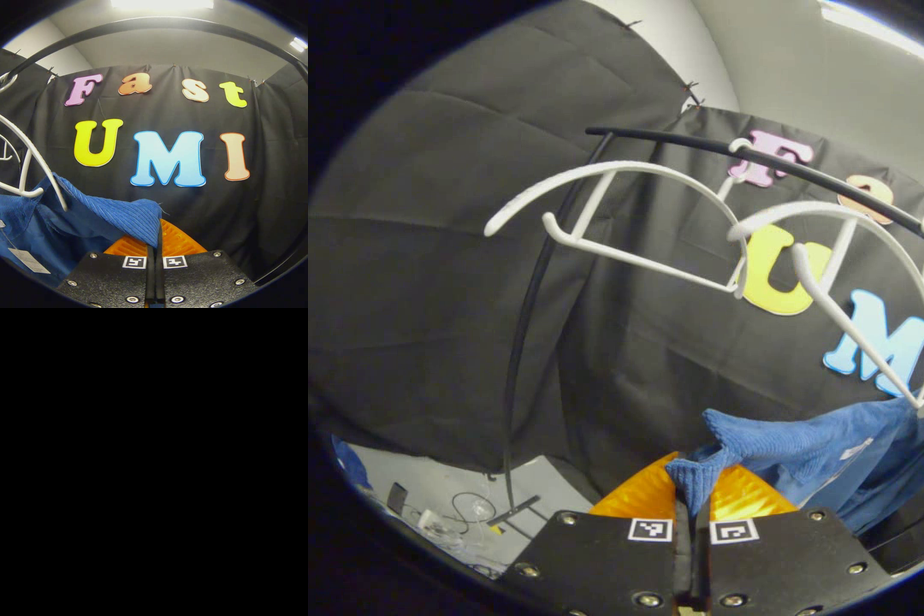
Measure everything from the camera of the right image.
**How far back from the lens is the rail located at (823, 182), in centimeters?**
It's about 19.8 centimeters away.

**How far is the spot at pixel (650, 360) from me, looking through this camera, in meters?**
Somewhere near 0.911 meters.

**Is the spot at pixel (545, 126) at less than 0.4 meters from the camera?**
no

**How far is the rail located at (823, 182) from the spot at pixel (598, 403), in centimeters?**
roughly 103.2 centimeters

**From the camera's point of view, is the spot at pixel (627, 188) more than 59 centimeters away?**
yes

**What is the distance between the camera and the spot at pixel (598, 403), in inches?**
39.6 inches or so.

